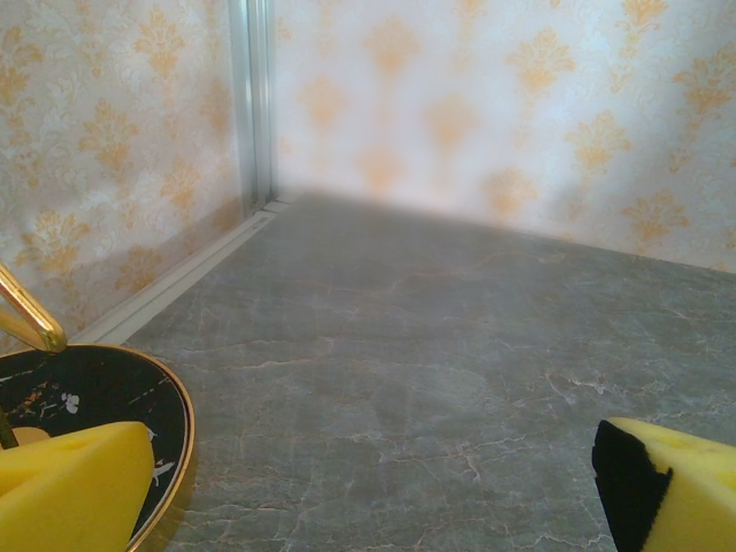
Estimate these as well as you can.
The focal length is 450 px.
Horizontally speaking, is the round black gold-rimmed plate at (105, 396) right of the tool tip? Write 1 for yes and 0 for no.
0
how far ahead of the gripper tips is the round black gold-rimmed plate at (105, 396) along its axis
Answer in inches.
4.2
